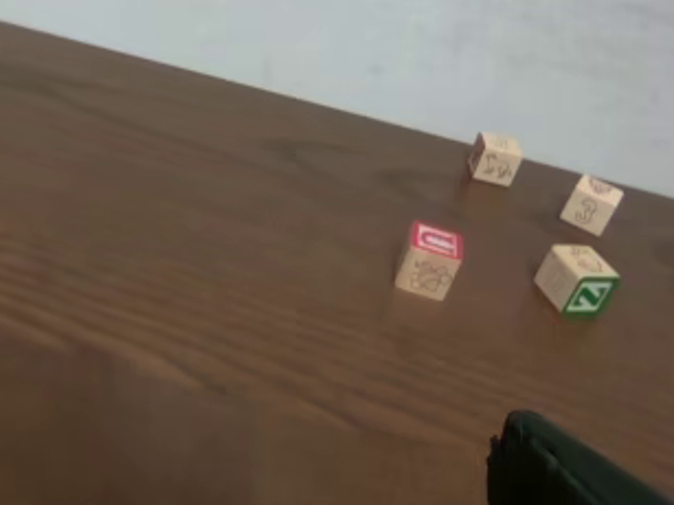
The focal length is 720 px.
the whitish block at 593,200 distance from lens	51 centimetres
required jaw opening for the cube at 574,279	4 centimetres
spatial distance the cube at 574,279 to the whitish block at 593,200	11 centimetres
